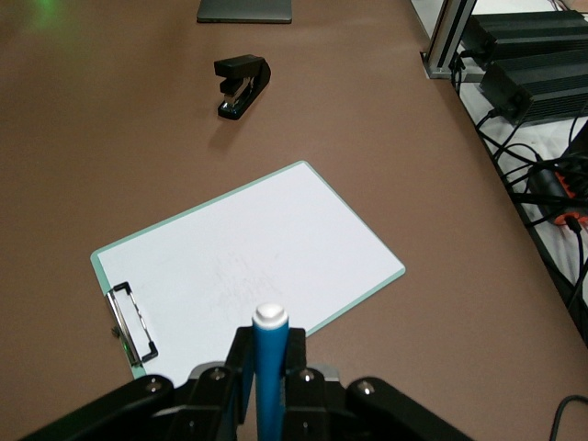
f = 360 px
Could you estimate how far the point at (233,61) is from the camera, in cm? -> About 54.2 cm.
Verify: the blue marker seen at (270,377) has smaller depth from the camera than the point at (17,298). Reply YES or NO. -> YES.
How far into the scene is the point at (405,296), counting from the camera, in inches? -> About 15.9 in.
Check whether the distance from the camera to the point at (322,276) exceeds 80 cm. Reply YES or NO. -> NO.
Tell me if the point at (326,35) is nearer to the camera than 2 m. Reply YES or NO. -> YES.
